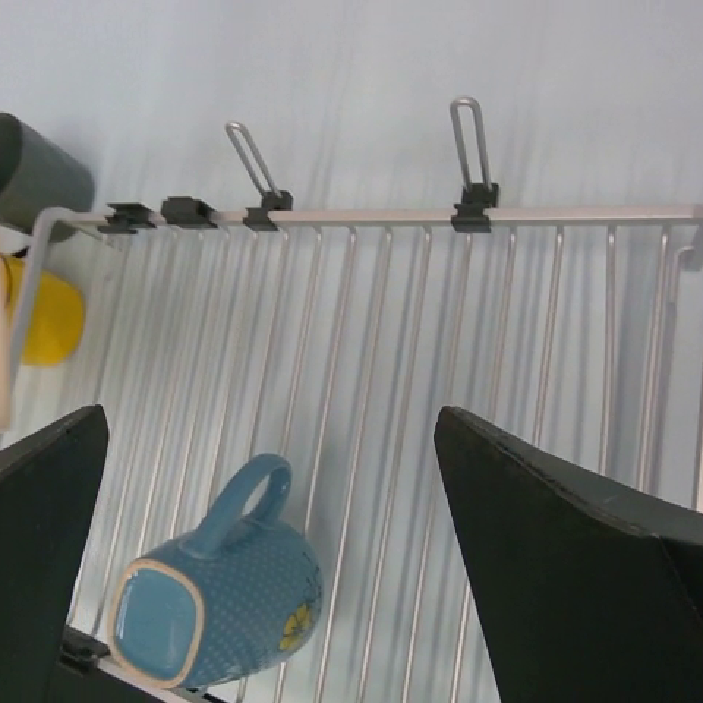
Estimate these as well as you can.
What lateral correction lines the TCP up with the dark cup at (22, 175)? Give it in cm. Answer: 20.3 cm to the left
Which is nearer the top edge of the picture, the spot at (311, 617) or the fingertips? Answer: The fingertips
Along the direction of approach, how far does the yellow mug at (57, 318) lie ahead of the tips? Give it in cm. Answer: Around 24.7 cm
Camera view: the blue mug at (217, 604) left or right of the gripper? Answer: Left
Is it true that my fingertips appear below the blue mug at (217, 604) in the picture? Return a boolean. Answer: False
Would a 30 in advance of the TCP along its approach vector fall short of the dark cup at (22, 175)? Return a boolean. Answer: False
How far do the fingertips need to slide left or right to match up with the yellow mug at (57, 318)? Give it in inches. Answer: 7.1 in to the left
